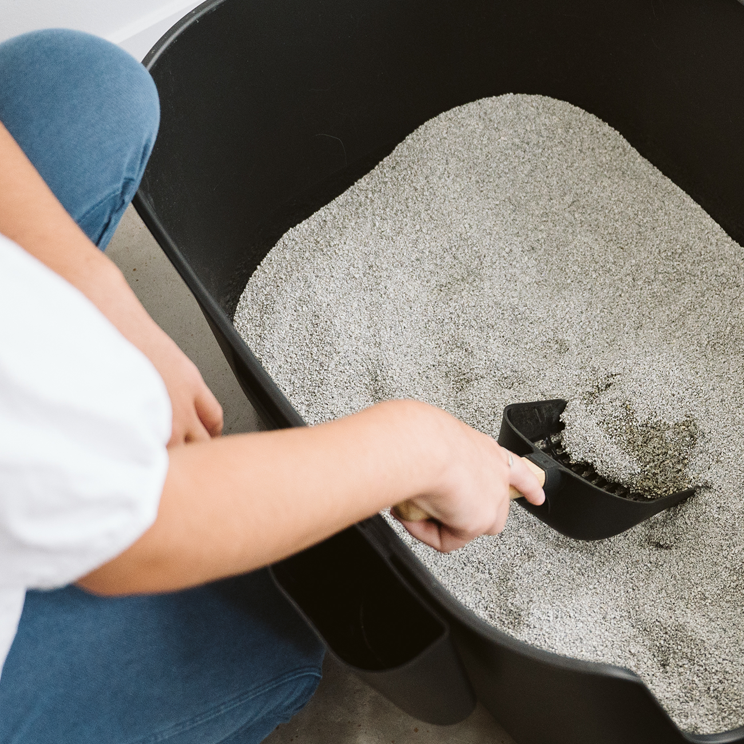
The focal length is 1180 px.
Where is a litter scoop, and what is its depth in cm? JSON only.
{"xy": [565, 479], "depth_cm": 106.3}
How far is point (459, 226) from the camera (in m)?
1.375
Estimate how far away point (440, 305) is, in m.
1.319
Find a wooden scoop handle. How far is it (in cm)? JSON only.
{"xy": [419, 513], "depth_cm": 77.1}
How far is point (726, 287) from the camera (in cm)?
128.3
